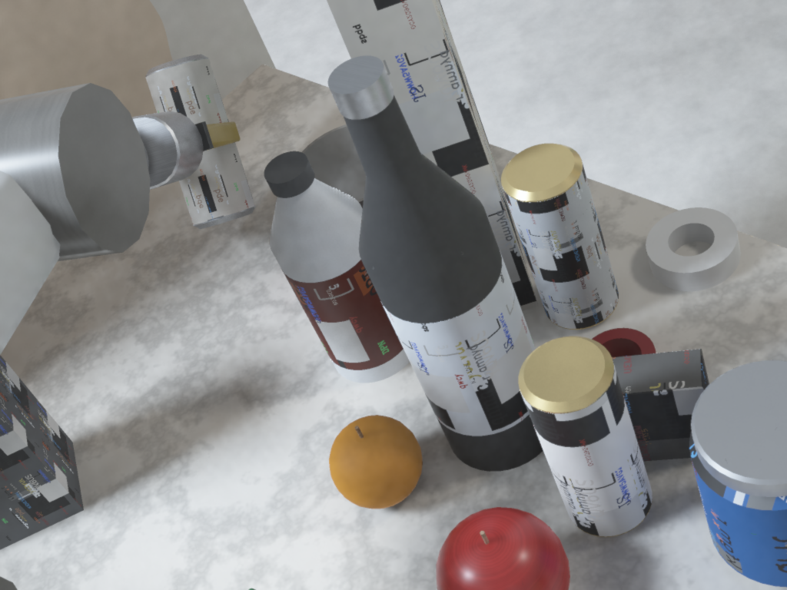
Q: What's the range from the camera to the can at (x=586, y=435) in cm? A rough figure will do.
A: 69
Q: So how far away from us is the bottle at (x=439, y=278) in this picture in cm? A rough figure will do.
A: 69
Q: How far away from the viewer does the spot at pixel (x=572, y=392) sit in cm? A rough figure will do.
A: 67
Q: Tell me how far into the scene the spot at pixel (x=231, y=123) sits, measured from the camera. Measure in cm. A rough figure will do.
A: 100
Q: Which one is deeper in the image, the spot at pixel (x=410, y=209) or the spot at pixel (x=493, y=455)?
A: spot at pixel (x=493, y=455)
Q: Quick one: depth of the spot at pixel (x=523, y=226) in cm? A rough figure will do.
A: 82
